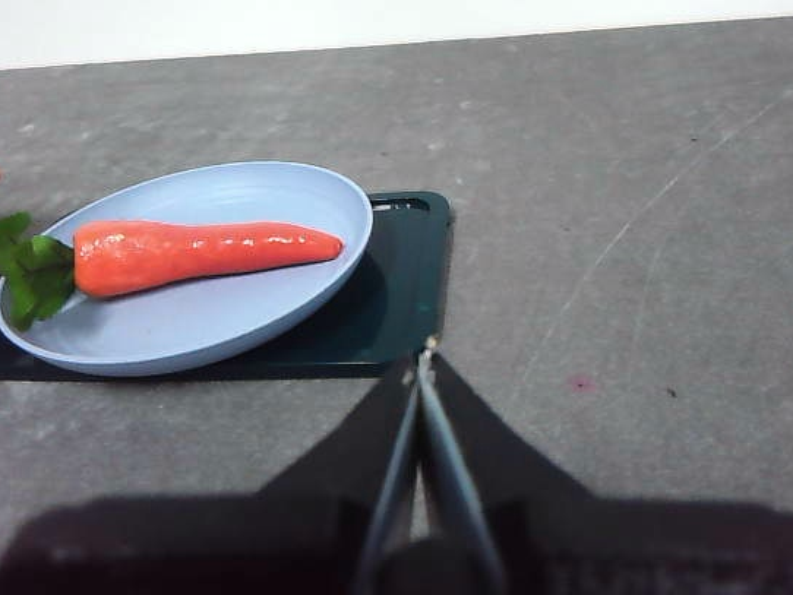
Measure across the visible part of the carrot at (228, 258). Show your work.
Actual size ≈ 12.7 cm
Endpoints: (75, 258), (329, 258)
Size in pixels = 329 − 75 = 254 px
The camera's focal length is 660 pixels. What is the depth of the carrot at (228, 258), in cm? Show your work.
Depth = focal length × actual size / size in pixels = 660 × 12.7 / 254 = 33.0 cm
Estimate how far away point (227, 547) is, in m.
0.053
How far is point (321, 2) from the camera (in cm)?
70.8
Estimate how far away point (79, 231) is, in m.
0.345
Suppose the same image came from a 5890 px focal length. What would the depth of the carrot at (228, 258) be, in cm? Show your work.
Depth = focal length × actual size / size in pixels = 5890 × 12.7 / 254 = 294.5 cm
